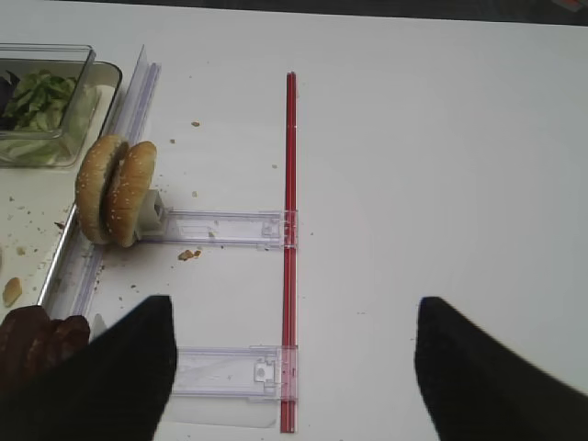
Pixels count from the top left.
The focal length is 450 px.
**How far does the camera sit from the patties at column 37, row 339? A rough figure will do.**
11 inches

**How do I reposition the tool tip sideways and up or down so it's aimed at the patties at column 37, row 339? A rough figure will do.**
6 inches left; 4 inches down

